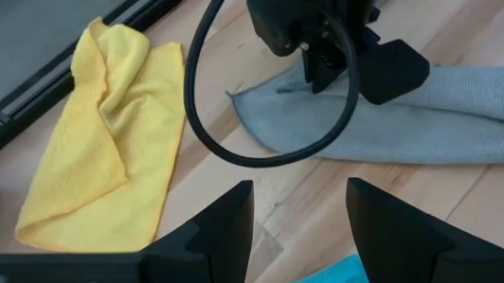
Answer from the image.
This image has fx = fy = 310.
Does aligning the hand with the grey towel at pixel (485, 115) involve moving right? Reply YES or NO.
YES

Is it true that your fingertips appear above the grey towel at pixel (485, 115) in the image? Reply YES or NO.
NO

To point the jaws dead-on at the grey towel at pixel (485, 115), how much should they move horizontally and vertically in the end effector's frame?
right 0.201 m and down 0.025 m

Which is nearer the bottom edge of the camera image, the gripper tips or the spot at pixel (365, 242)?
the spot at pixel (365, 242)

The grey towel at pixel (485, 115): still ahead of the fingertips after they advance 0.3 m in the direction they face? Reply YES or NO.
NO

